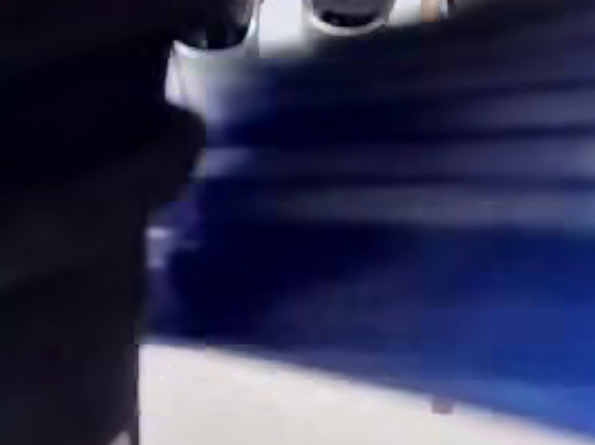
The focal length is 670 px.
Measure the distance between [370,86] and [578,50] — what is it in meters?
0.033

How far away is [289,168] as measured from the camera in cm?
12.1

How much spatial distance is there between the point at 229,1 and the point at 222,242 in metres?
0.065

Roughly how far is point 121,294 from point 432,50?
0.083 meters

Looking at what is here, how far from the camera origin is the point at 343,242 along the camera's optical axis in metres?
0.114

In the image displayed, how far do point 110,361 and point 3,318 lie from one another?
1.1 centimetres

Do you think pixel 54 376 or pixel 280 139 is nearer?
pixel 54 376

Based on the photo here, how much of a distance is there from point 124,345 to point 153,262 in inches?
2.31

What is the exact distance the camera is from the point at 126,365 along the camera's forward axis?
61 mm

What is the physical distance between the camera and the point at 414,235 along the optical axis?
0.111 m

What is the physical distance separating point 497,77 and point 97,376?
8.7 cm

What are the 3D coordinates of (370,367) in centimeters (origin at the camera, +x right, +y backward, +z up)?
(1.1, -10.5, -2.3)

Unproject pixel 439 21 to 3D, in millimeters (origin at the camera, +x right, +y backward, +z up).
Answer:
(24, -125, 34)

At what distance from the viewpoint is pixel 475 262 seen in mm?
107

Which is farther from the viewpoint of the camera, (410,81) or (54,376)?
(410,81)

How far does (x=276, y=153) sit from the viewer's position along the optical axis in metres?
0.122

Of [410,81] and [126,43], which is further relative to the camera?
[410,81]

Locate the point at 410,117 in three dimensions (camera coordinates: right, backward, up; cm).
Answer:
(1.9, -11.9, 1.7)

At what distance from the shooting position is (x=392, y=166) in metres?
0.117

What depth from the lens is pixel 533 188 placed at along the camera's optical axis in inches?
4.30

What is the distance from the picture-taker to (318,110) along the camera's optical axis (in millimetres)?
123
